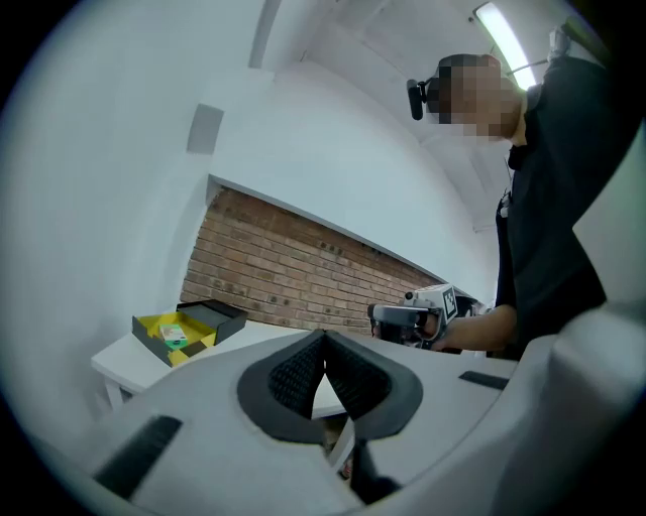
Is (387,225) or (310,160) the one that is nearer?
(310,160)

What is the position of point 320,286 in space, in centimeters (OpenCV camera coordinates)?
(-1.1, 19.7, 99.6)

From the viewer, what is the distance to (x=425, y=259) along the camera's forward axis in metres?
1.33

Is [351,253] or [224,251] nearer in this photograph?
[224,251]

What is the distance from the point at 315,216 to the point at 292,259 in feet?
0.97

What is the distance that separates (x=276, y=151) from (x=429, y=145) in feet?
6.97

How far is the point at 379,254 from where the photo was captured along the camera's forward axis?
1.24 metres

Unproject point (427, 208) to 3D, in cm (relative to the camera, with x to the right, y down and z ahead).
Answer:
(113.7, -53.0, 142.2)

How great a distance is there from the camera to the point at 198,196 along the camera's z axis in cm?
60.1

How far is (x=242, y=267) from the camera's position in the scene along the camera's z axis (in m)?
0.80

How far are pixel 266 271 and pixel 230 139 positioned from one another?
790 mm

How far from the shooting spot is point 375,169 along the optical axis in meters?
1.10

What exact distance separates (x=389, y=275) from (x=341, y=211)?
0.75 metres

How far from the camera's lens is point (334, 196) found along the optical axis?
912 millimetres

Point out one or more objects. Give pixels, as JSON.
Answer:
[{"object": "container", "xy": [173, 334]}]

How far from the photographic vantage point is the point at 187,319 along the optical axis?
44.6cm

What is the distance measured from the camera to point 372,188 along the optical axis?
106.4cm

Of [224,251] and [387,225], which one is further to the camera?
[387,225]
